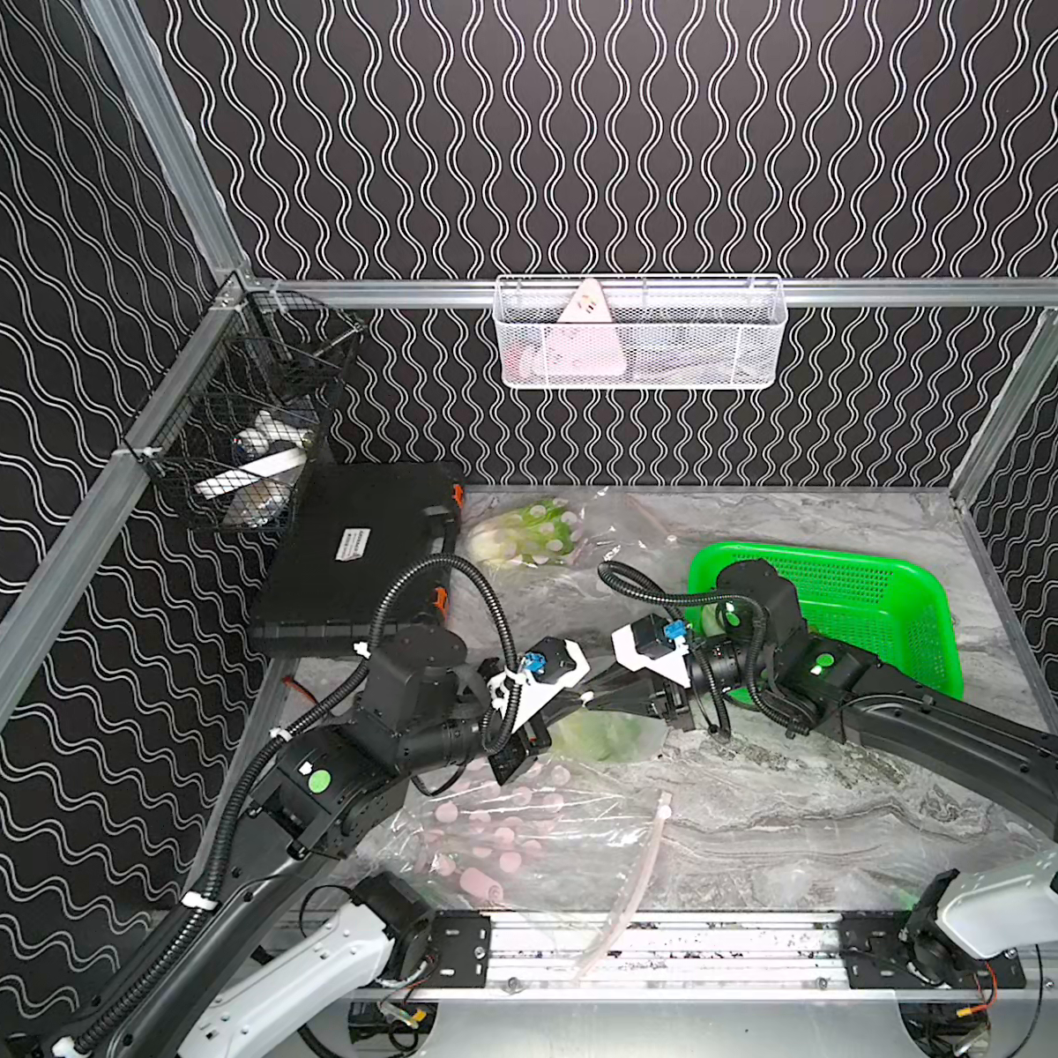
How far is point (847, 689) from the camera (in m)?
0.56
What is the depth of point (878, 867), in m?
0.82
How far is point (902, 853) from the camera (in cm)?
83.2
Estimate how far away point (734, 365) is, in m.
0.91
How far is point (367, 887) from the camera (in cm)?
67.2
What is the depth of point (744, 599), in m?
0.58
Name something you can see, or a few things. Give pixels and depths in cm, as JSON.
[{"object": "white items in black basket", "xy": [269, 457], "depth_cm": 76.5}, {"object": "pink triangular card", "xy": [585, 340], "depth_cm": 88.2}]
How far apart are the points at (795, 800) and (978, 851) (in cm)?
22.8
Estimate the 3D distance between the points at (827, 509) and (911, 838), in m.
0.57
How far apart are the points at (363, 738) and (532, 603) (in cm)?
57.5
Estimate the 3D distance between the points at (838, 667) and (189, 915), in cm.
51.8
